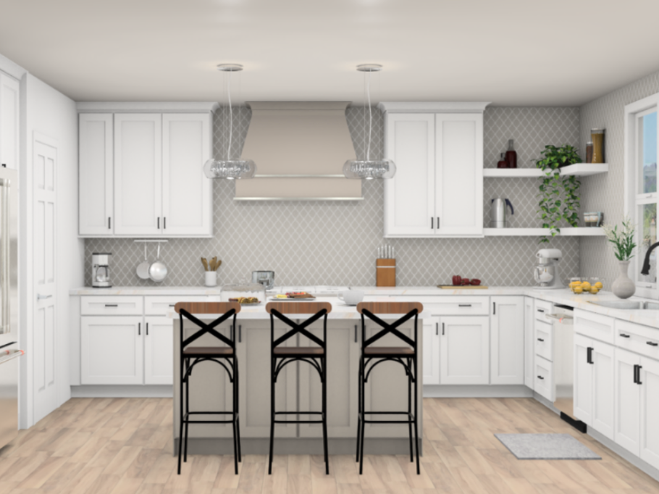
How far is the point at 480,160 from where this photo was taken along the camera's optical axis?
6116 mm

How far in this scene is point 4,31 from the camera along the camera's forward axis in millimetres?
3937

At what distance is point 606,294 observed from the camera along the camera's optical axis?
5395 millimetres

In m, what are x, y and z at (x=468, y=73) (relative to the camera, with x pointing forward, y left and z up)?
(5.04, -1.09, 1.36)

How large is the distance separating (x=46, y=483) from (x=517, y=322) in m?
4.05

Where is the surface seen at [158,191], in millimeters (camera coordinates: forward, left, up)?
(6047, 1619, 529)

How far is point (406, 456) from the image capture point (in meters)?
4.22

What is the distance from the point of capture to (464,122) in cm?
611

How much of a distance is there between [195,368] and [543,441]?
247 cm

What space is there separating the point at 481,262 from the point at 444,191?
0.88 metres

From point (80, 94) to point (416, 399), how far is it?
4.00 m

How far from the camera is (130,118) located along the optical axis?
6.04m

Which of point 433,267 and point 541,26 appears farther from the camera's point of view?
point 433,267

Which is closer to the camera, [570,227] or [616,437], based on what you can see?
[616,437]

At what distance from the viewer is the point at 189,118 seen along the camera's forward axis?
605 cm

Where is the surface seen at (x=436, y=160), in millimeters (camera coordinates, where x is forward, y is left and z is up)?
(6098, -1018, 823)

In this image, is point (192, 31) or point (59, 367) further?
point (59, 367)

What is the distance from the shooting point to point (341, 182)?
20.1ft

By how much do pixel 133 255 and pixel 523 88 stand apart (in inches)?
157

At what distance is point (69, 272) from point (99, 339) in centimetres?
67

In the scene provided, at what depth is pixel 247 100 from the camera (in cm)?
600
